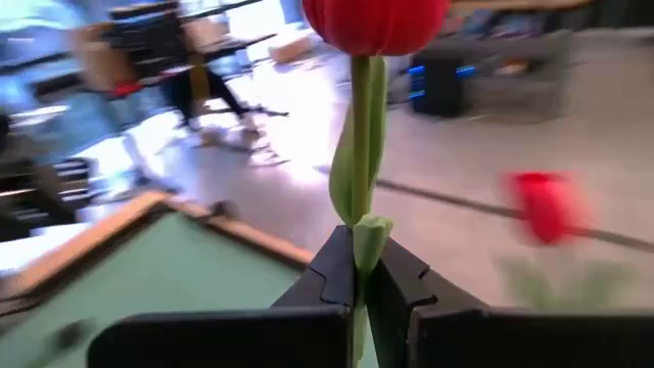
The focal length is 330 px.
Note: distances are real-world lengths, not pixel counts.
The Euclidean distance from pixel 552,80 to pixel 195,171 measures 3099 millimetres.
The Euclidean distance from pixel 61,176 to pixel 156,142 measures 3416 millimetres.
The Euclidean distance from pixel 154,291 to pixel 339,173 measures 605 millimetres.
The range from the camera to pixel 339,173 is 101 millimetres.
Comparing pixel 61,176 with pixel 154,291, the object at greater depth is pixel 154,291.
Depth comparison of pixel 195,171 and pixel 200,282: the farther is pixel 195,171.
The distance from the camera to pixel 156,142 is 3349 millimetres.
